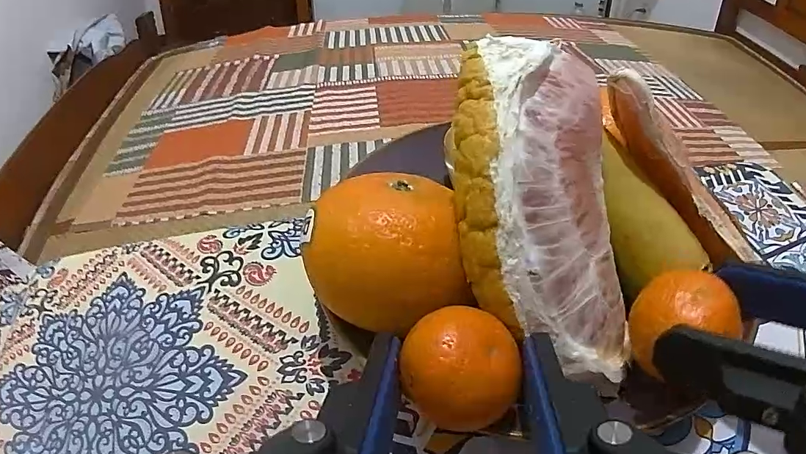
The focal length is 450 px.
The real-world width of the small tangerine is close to 3.1 cm.
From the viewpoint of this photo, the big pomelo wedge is 12.3 cm away.
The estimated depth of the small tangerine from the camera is 10.7 cm.
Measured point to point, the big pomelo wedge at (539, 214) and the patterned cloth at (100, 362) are 19.9 cm apart.
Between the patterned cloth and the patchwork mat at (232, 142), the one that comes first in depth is the patterned cloth.
